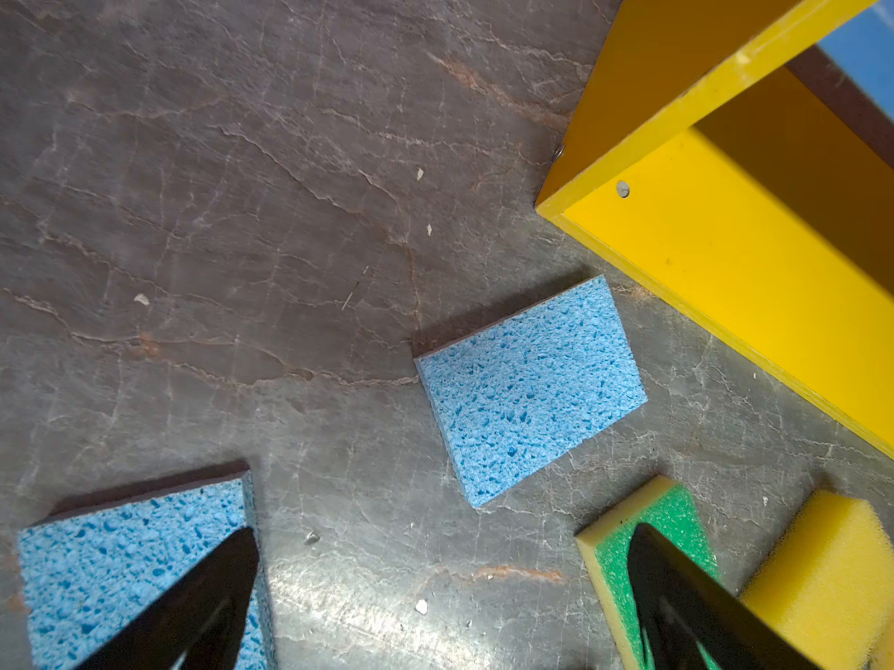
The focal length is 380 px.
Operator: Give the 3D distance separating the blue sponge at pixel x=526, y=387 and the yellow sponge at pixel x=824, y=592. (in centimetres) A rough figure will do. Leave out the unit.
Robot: 23
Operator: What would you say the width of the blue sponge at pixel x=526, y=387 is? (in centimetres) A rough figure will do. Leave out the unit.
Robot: 7
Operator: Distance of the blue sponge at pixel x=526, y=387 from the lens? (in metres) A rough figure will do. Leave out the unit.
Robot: 0.20
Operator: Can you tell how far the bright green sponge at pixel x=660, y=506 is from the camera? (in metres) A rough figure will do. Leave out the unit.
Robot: 0.21
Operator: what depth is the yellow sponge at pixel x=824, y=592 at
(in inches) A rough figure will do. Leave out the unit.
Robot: 9
